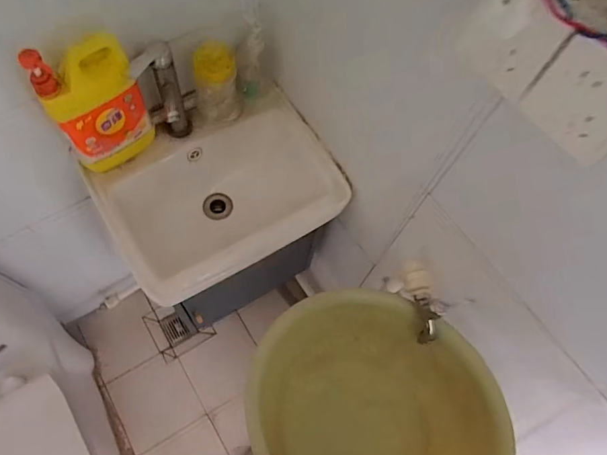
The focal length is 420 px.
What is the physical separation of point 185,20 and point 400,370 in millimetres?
798

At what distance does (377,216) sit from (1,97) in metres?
0.900

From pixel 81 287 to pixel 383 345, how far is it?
886mm

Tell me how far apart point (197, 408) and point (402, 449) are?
81.9cm

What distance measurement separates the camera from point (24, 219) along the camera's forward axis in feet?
3.184

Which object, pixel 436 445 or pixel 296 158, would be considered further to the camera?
pixel 296 158

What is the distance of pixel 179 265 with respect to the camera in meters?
0.858

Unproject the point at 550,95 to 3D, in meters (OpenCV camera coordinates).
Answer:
(0.215, -0.116, 0.420)

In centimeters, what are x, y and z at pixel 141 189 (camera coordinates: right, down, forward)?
(-32.4, -7.5, 80.7)

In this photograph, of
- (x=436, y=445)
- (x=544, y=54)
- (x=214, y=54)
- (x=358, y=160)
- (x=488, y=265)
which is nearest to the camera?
(x=544, y=54)

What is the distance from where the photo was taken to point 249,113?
878mm

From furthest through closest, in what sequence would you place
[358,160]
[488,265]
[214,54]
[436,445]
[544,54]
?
[358,160], [214,54], [436,445], [488,265], [544,54]

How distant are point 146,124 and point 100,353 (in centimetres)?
91.2

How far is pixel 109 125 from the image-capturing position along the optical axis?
0.682 m

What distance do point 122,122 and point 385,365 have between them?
61.4 centimetres

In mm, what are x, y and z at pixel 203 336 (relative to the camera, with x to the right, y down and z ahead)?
(-346, 373, 1388)

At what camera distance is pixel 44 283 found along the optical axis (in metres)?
1.024

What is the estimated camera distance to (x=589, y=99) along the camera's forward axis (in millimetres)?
393

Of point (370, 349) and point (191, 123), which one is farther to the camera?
point (191, 123)

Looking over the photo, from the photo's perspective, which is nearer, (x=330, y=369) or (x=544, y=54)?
(x=544, y=54)

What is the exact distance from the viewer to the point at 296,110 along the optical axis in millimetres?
870

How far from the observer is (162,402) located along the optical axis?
130.3cm

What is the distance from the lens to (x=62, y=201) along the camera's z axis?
106.9cm
